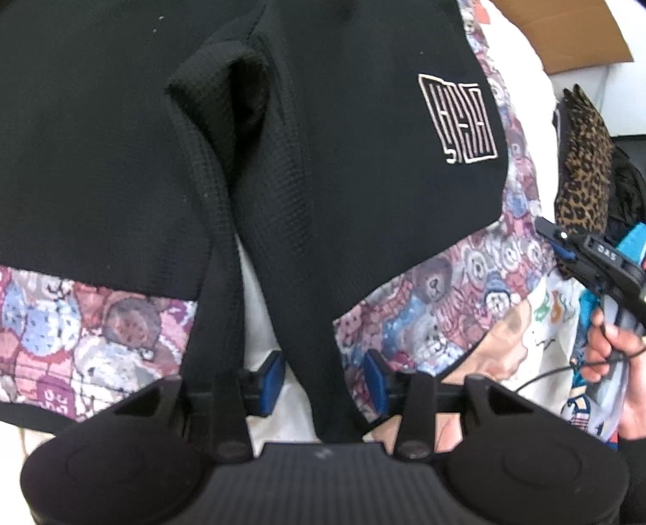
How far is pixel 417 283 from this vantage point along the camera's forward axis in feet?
0.628

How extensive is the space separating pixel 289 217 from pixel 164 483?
108mm

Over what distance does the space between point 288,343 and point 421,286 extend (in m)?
0.097

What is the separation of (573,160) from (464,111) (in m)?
0.268

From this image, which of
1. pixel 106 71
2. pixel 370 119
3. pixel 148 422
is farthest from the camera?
pixel 370 119

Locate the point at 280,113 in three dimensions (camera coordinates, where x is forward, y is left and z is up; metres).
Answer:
(0.124, 0.018, 0.065)

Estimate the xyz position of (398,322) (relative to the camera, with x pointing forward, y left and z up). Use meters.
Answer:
(0.184, -0.046, -0.036)

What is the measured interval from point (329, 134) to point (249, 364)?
123 mm

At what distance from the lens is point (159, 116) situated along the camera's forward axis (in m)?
0.112

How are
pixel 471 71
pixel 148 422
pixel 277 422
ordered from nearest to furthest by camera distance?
pixel 148 422 → pixel 277 422 → pixel 471 71

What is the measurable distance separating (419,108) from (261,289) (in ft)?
0.534

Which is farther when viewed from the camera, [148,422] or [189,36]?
[189,36]

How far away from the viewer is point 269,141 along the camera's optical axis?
0.124m

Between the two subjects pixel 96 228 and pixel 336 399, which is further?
pixel 336 399

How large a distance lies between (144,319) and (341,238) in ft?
0.339

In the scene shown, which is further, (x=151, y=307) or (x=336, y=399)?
(x=336, y=399)

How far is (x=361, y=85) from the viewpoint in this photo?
0.164m

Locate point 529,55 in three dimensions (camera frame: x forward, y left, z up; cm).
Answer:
(33.5, -33.0, 34.4)

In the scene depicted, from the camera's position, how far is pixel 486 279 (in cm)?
23.2

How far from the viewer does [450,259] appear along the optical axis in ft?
0.684

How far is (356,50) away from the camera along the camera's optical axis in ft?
0.523

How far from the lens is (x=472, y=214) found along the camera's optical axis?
8.81 inches

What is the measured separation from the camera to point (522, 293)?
0.267 m
